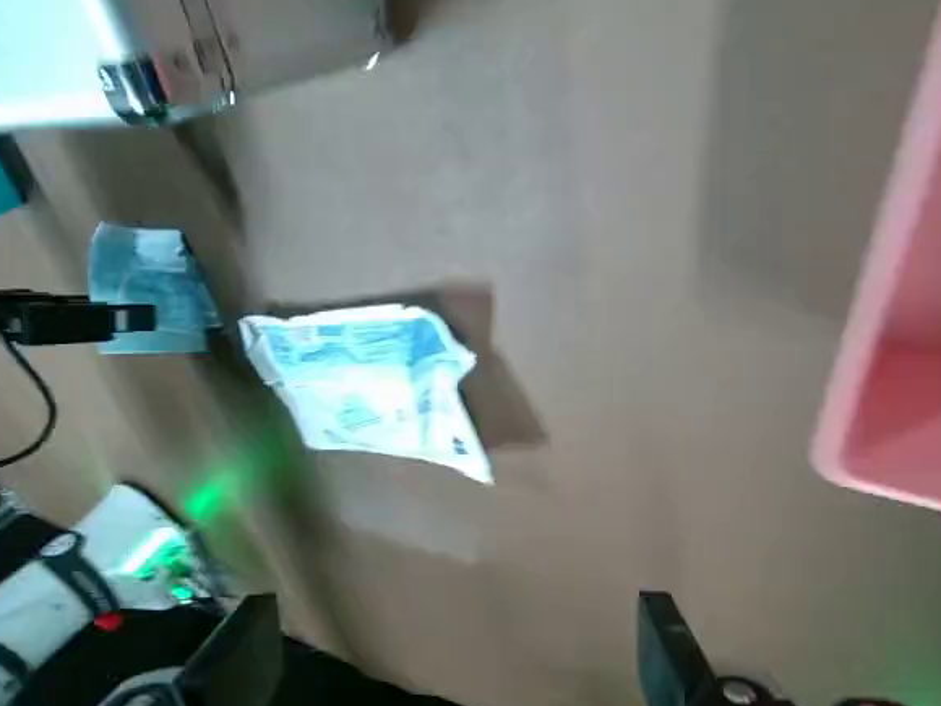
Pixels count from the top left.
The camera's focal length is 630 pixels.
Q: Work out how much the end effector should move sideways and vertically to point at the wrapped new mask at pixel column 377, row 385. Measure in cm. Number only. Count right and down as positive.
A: (-8.3, -1.4)
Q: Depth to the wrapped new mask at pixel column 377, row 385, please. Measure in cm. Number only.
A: 46.8
